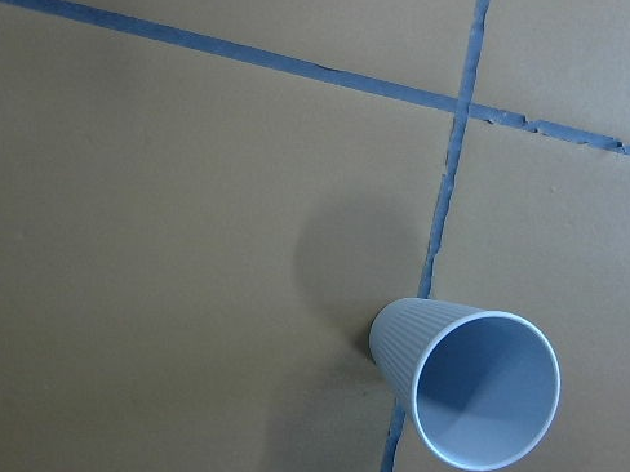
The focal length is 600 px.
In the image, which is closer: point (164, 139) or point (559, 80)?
point (164, 139)

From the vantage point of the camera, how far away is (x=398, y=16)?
0.39m

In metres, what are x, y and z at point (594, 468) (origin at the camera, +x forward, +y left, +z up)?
(0.458, -0.209, -0.174)

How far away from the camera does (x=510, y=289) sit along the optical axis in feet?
1.40

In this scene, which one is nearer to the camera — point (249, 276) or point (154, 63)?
point (154, 63)

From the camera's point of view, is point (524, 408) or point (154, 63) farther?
point (154, 63)

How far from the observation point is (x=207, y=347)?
38.1cm

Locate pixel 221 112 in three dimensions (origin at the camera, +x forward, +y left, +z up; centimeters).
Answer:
(36.9, 5.8, 7.6)

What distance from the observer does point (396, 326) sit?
0.36 metres

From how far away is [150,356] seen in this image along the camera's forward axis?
0.37 metres

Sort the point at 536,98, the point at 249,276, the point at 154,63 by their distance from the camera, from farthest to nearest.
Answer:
the point at 536,98 > the point at 249,276 > the point at 154,63

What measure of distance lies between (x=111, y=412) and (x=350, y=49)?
0.27m

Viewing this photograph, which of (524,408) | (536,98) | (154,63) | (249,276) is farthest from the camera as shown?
(536,98)

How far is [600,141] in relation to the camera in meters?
0.43

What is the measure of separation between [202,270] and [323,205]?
8.8cm

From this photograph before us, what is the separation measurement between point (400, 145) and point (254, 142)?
0.10 metres

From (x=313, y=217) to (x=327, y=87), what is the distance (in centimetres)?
8.4

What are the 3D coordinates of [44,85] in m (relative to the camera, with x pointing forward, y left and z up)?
(0.344, 0.157, 0.088)

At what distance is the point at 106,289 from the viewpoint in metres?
0.36

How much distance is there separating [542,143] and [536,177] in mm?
24

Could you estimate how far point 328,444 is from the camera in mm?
406

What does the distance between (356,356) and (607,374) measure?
0.645ft

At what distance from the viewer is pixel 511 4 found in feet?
1.34
